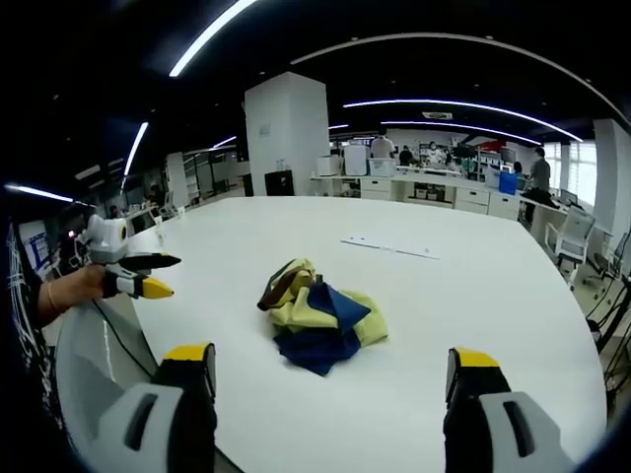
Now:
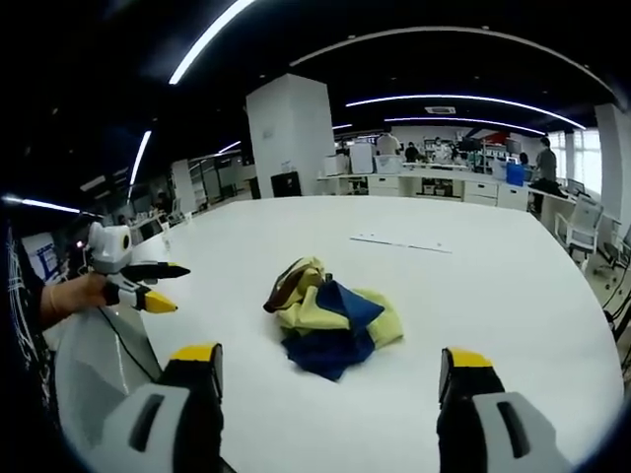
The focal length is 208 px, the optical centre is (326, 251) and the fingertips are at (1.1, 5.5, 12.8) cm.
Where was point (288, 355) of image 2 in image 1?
[280, 350]
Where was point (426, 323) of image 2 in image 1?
[411, 325]
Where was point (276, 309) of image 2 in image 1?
[269, 308]
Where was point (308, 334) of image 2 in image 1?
[299, 332]
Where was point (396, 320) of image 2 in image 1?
[382, 321]
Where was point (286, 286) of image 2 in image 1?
[279, 286]
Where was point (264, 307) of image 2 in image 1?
[258, 306]
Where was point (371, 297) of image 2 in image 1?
[358, 298]
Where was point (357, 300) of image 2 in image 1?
[345, 301]
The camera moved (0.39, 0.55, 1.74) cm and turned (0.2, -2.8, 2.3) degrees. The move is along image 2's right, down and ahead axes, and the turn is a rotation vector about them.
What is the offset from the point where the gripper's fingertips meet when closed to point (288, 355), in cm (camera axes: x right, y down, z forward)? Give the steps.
Same point in image 1: (280, 350)
Lens distortion: small
Corrected for the turn = (280, 350) rotated by (-0.2, 2.8, -2.3) degrees = (294, 352)
Parallax in x = 294 - 288 = 6 px, too small to triangulate
Depth by eye ≈ 25.5 cm
Right of the camera ≈ -5.2 cm
Down from the camera ≈ 14.1 cm
From the fingertips = (right, down, depth) - fingertips = (-5.2, 14.1, 25.5) - (1.1, 5.5, 12.8) = (-6.3, 8.6, 12.7) cm
Is that point where the fingertips would close? no
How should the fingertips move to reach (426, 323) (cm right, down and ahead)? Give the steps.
Same point in image 1: (411, 325)
Lens distortion: too large to triangulate
Depth by eye ≈ 27.7 cm
Right of the camera ≈ 15.2 cm
Down from the camera ≈ 10.9 cm
From the fingertips = (right, down, depth) - fingertips = (15.2, 10.9, 27.7) - (1.1, 5.5, 12.8) = (14.1, 5.4, 14.9) cm
Is that point where the fingertips would close? no
